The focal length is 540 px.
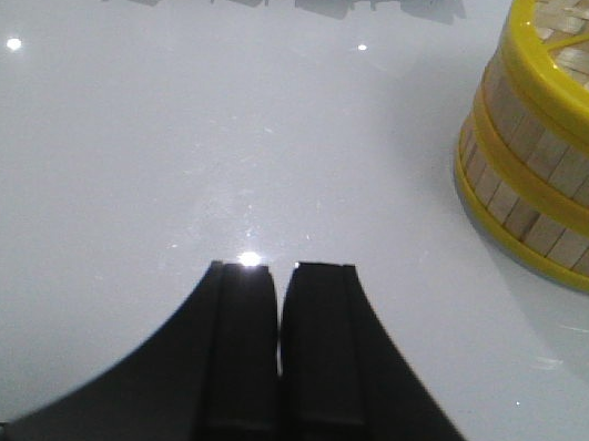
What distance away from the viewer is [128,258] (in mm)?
399

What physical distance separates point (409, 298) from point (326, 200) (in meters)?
0.10

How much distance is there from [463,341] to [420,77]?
275 millimetres

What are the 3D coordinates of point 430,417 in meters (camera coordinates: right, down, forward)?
(0.018, 0.026, 0.076)

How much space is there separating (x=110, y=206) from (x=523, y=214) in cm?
30.7

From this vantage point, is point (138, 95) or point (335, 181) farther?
point (138, 95)

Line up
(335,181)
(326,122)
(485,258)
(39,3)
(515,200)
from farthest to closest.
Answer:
1. (39,3)
2. (326,122)
3. (335,181)
4. (485,258)
5. (515,200)

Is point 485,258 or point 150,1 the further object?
point 150,1

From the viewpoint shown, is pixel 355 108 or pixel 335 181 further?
pixel 355 108

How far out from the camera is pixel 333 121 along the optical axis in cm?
49.5

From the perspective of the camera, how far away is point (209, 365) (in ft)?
0.27

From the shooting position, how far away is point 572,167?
0.34 meters

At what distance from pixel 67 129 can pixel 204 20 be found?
201 millimetres

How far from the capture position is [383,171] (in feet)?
1.51

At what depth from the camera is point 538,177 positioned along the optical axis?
36.1 centimetres

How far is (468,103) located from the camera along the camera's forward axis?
51.5 centimetres

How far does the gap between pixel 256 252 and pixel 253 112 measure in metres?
0.15

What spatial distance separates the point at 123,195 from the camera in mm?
433

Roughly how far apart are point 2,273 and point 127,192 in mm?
105

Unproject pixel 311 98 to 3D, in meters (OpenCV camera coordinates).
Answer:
(0.016, -0.117, 0.512)

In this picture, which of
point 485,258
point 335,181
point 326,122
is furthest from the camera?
point 326,122

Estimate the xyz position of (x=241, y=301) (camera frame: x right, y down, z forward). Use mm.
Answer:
(-10, 14, 98)

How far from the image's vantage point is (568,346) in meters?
0.38
